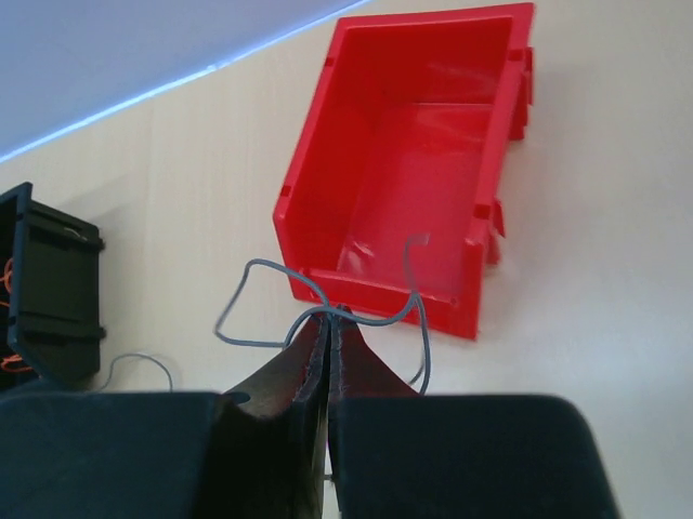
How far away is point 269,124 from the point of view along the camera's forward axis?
14.82 inches

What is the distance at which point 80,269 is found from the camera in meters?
0.379

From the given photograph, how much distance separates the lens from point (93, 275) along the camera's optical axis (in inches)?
15.46

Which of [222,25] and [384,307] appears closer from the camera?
[384,307]

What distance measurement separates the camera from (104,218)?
0.421m

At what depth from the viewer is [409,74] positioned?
11.42 inches

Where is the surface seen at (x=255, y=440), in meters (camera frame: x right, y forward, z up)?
(-0.010, 0.044, -0.018)

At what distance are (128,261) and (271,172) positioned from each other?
16.1 cm

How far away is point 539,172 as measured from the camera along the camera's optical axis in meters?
0.275

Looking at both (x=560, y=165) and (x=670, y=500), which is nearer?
(x=670, y=500)

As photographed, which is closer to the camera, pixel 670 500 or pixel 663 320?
pixel 670 500

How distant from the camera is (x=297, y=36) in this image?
39.7 centimetres

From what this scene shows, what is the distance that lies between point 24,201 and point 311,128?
26.2 cm

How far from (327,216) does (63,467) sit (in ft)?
0.844

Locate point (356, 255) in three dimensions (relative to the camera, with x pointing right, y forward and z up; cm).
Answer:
(0.6, 30.4, 0.5)

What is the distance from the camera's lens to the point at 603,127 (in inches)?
10.58

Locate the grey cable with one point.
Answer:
(418, 302)

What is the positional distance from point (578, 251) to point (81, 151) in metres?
0.498
